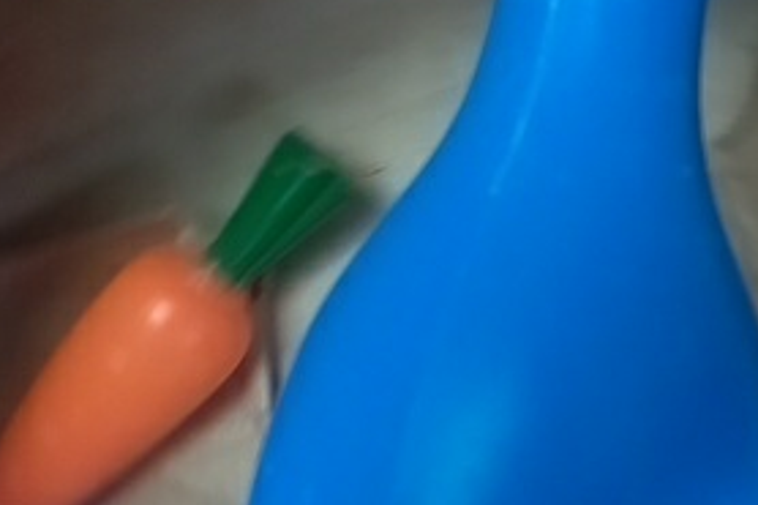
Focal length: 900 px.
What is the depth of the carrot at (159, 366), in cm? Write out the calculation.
Actual size ≈ 2.9 cm
Opposite edges: (92, 305), (201, 404)
Size in pixels = √((201 - 92)² + (404 - 305)²) = 147 px
Distance from the camera = focal length · actual size / size in pixels = 900 · 2.9 / 147 = 17.8 cm
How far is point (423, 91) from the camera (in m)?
0.187
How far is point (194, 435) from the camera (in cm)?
19.2
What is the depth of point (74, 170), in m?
0.194
